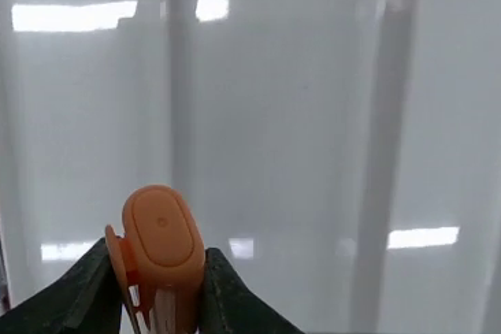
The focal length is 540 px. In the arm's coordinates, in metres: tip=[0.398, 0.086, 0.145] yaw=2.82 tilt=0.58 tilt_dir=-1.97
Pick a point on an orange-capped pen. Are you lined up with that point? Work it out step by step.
Orange-capped pen: pixel (160, 259)
Spot straight below the gripper: (160, 253)
Error right in the picture ≈ 0.000 m
Error up in the picture ≈ 0.005 m
Picture right, in the arm's axes = (cos(yaw), sin(yaw)) = (cos(2.82), sin(2.82)) = (-0.949, 0.316)
Picture up, in the arm's axes = (-sin(yaw), cos(yaw)) = (-0.316, -0.949)
Move = error right * picture right + error up * picture up = 0.000 * (-0.949, 0.316) + 0.005 * (-0.316, -0.949) = (-0.002, -0.005) m
Goal = tip + move = (0.398, 0.086) + (-0.002, -0.005) = (0.396, 0.081) m
Distance to move = sqrt((-0.002)^2 + (-0.005)^2) = 0.005 m
Lined up (within 0.02 m)? 0.005 < 0.02, so yes
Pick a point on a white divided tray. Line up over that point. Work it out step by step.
White divided tray: pixel (292, 65)
Spot straight below the gripper: (160, 253)
Error right in the picture ≈ 0.064 m
Error up in the picture ≈ 0.041 m
Picture right, in the arm's axes = (cos(yaw), sin(yaw)) = (cos(2.82), sin(2.82)) = (-0.949, 0.316)
Picture up, in the arm's axes = (-sin(yaw), cos(yaw)) = (-0.316, -0.949)
Move = error right * picture right + error up * picture up = 0.064 * (-0.949, 0.316) + 0.041 * (-0.316, -0.949) = (-0.074, -0.019) m
Goal = tip + move = (0.398, 0.086) + (-0.074, -0.019) = (0.324, 0.067) m
Distance to move = sqrt((-0.074)^2 + (-0.019)^2) = 0.076 m
Already lined up (within 0.02 m)? 0.076 >= 0.02, so no
